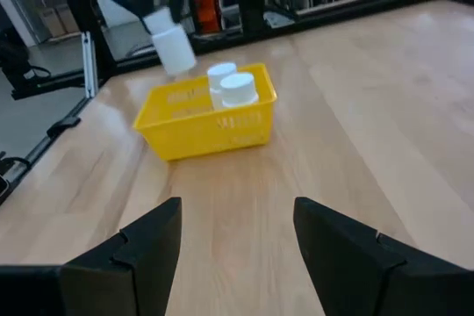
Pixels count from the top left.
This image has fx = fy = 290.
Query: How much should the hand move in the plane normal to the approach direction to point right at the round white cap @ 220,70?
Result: 0.2 cm to the right, 3.6 cm up
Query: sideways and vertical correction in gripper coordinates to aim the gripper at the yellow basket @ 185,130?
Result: 3.6 cm to the left, 2.2 cm down
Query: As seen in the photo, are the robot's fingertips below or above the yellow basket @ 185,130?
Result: below
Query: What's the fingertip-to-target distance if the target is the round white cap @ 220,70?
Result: ~25.4 cm
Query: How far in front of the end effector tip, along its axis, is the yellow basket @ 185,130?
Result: ~20.0 cm
